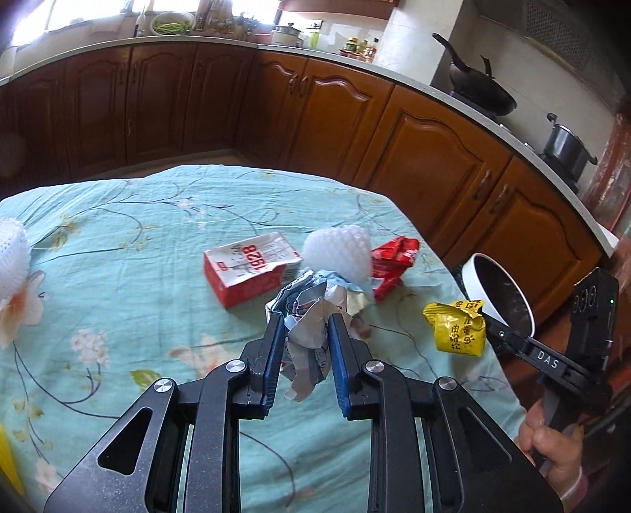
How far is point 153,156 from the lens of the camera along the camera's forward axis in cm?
110.6

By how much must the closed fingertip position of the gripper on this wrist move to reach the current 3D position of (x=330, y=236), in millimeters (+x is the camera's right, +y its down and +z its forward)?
(24, -55, 83)

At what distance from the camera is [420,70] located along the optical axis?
763 millimetres

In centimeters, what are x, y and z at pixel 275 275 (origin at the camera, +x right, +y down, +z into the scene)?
(-2.6, 1.5, 23.1)

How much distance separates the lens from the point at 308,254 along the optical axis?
0.233 metres

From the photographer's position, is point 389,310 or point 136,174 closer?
point 389,310

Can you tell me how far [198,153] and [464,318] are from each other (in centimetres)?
155.2

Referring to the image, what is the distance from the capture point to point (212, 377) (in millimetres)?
69

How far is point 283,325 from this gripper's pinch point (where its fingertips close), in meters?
0.025

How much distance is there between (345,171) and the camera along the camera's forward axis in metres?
0.947

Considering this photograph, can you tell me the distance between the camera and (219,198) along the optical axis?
1.059 ft

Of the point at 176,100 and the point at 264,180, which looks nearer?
the point at 264,180

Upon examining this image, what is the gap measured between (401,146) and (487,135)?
1.027 feet

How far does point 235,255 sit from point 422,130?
762 millimetres

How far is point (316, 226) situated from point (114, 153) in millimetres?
1276

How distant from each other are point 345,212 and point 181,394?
1.203 ft

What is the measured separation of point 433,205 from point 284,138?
0.787 meters

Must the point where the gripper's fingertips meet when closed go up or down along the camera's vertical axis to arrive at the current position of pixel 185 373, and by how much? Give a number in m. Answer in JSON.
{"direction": "down", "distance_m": 0.053}

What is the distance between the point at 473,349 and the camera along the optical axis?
16.2 cm

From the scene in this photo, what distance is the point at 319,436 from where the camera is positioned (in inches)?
5.91

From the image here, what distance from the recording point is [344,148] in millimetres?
906

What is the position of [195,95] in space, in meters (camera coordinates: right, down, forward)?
(-0.594, -0.899, 1.018)

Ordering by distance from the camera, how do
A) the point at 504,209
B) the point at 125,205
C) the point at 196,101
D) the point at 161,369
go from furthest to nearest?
1. the point at 196,101
2. the point at 504,209
3. the point at 125,205
4. the point at 161,369

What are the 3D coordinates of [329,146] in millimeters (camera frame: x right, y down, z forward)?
(110, -479, 956)

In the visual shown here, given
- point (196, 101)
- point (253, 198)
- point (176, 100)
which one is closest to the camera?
point (253, 198)

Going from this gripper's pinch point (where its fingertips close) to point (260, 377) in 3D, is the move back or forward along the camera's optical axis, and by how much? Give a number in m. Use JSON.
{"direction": "back", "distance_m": 0.057}

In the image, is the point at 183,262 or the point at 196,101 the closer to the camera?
the point at 183,262
